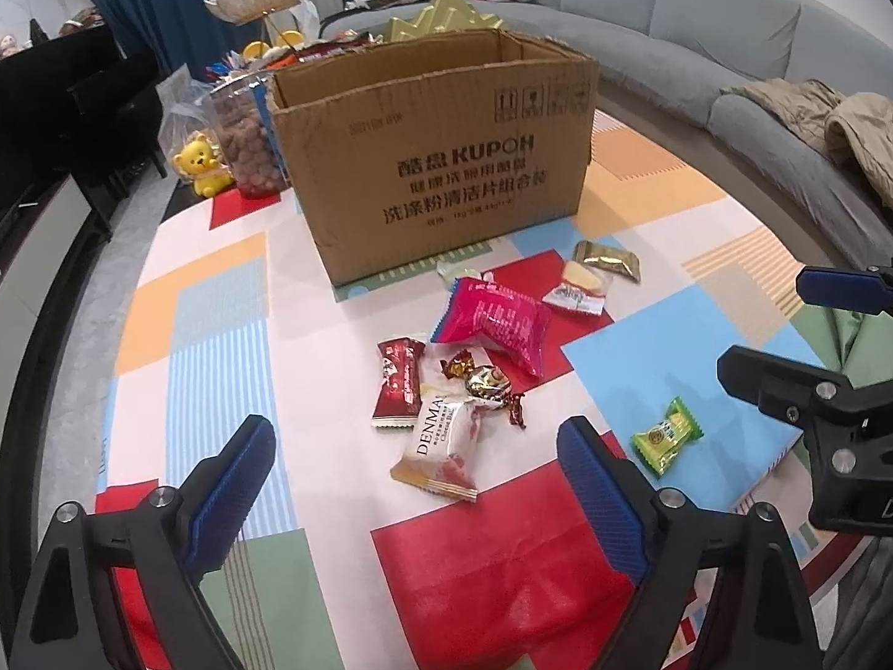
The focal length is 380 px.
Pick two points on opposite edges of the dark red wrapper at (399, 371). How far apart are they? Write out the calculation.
Actual size ≈ 5.7 cm
Edge pixels: (395, 427), (402, 337)
Size in pixels = sqrt((402 - 395)^2 + (427 - 337)^2) = 90 px
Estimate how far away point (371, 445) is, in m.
0.217
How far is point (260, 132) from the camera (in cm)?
36.0
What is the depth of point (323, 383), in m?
0.248
